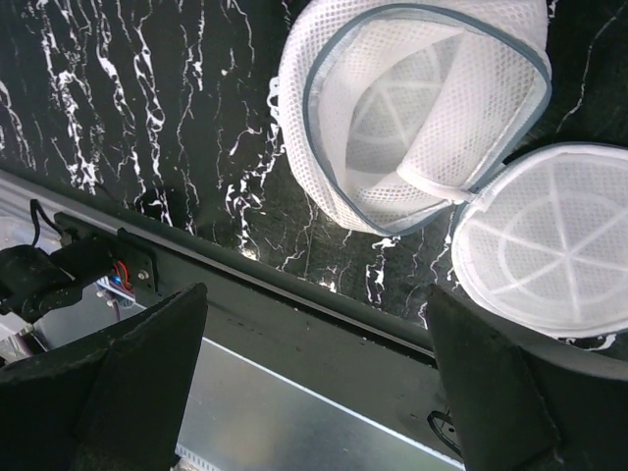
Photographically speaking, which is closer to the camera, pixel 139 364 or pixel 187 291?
pixel 139 364

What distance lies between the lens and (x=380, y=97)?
0.303 metres

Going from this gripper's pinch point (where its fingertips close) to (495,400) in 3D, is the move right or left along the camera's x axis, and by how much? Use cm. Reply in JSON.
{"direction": "right", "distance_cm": 4.4}

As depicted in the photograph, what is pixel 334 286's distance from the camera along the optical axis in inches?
16.13

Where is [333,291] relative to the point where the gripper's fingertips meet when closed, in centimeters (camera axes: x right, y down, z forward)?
(1.8, 3.7, 26.6)

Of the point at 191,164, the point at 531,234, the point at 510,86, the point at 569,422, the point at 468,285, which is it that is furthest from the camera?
the point at 191,164

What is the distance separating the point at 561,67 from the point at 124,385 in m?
0.297

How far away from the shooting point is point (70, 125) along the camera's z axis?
1.598 ft

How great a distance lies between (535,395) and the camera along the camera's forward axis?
0.241 ft

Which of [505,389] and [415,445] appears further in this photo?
[415,445]

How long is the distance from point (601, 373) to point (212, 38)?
38.0 centimetres

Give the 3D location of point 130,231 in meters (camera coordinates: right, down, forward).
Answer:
(-0.259, -0.012, 0.528)

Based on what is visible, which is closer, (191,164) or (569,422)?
(569,422)

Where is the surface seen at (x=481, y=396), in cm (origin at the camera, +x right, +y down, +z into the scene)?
(4.2, 4.0, 9.8)

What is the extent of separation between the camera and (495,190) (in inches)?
11.16

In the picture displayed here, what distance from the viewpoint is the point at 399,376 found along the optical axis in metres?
0.420

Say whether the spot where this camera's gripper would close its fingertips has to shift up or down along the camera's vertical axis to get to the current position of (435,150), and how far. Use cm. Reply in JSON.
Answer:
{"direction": "up", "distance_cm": 8.1}

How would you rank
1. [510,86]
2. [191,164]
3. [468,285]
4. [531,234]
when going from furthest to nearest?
[191,164] > [468,285] > [531,234] > [510,86]

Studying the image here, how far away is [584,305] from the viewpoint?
29.2 cm

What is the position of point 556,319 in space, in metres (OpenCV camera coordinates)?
(0.195, 0.065, 0.310)

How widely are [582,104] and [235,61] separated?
27.8 centimetres

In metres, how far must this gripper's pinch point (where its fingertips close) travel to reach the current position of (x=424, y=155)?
0.160

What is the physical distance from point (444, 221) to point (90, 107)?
42.8 centimetres

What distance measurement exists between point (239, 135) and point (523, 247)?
274 millimetres

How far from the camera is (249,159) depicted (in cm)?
38.8

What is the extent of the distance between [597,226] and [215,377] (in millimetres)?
521

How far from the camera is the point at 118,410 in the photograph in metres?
0.084
